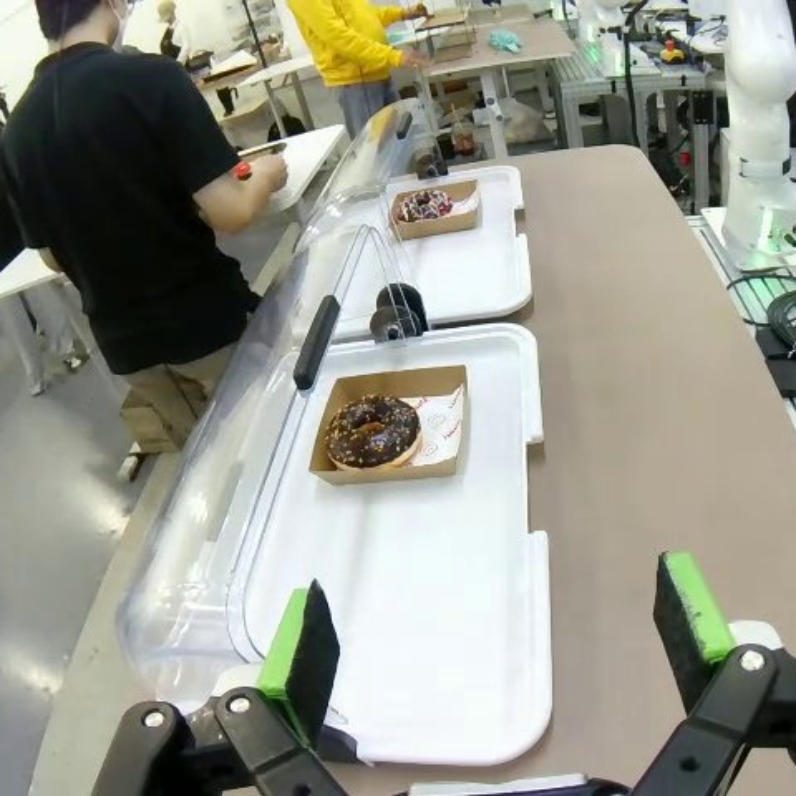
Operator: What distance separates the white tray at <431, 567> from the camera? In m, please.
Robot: 0.477 m
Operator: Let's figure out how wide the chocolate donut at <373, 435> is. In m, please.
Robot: 0.091 m
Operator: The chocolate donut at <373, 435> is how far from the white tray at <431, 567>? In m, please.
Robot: 0.148 m
